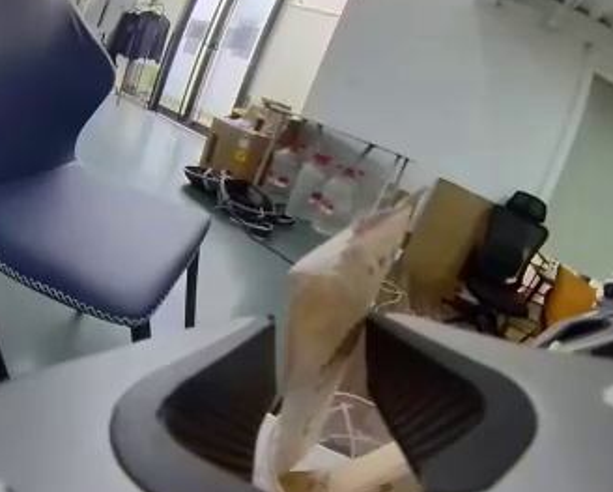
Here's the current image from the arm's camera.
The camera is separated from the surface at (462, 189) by 213.7 centimeters.
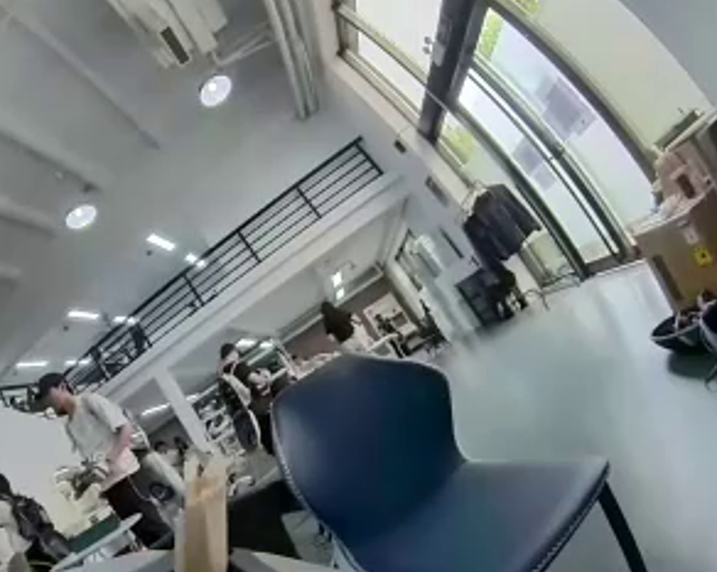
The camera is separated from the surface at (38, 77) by 367.6 centimeters.
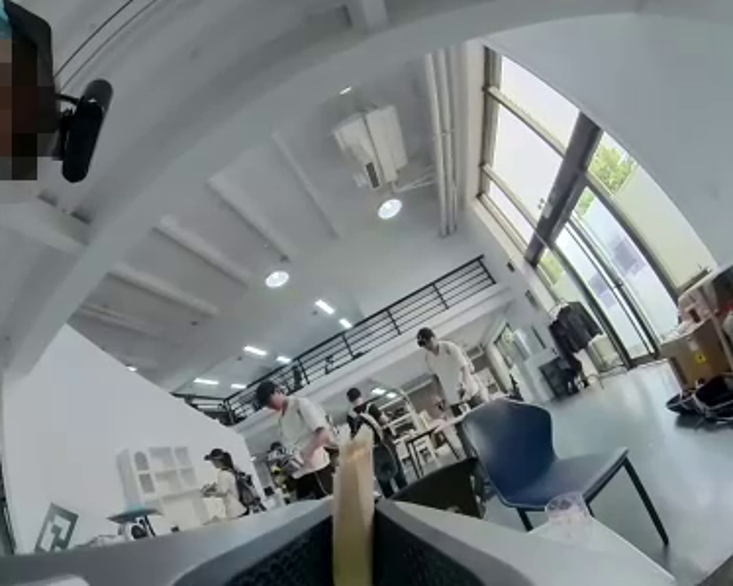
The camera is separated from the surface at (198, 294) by 719.3 centimeters.
